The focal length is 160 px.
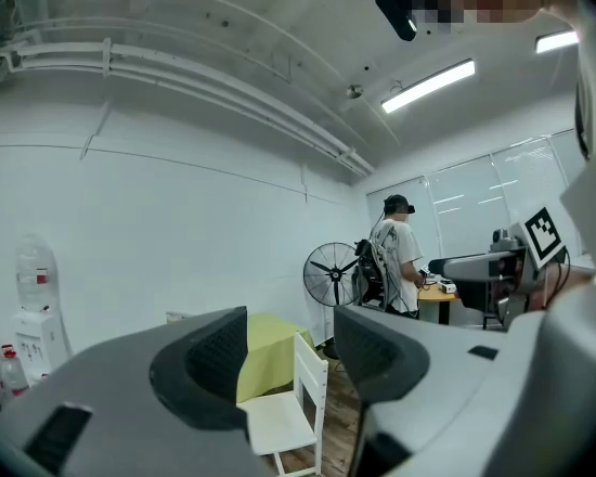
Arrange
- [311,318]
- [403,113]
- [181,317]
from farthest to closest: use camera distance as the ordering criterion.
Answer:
[403,113] → [311,318] → [181,317]

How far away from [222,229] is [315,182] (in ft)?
5.493

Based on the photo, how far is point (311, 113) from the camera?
2417mm

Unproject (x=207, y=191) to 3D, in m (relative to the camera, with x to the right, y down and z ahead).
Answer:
(-0.875, -0.447, 1.411)

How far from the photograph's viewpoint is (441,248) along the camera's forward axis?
203.9 centimetres

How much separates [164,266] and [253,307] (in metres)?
0.910

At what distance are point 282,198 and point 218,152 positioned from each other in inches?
36.82

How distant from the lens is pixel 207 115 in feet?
4.751

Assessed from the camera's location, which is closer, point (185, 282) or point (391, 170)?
point (185, 282)

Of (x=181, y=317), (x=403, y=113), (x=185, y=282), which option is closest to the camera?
(x=181, y=317)

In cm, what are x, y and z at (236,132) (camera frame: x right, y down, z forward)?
(-74.8, -129.1, 169.0)

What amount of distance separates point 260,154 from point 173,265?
1596mm

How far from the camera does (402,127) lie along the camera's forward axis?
7.950 feet

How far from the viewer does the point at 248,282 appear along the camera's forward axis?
1580 millimetres

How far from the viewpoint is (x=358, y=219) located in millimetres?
3156

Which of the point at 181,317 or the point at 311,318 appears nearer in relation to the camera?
the point at 181,317

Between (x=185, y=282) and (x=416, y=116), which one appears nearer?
(x=185, y=282)

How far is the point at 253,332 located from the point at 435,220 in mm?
2815

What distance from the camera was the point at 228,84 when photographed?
1014 millimetres

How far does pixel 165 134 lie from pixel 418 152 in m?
3.631

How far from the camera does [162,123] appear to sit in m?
1.109

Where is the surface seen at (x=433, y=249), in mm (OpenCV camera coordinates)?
(2077, 209, 2118)

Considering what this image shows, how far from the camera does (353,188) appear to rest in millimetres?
3248
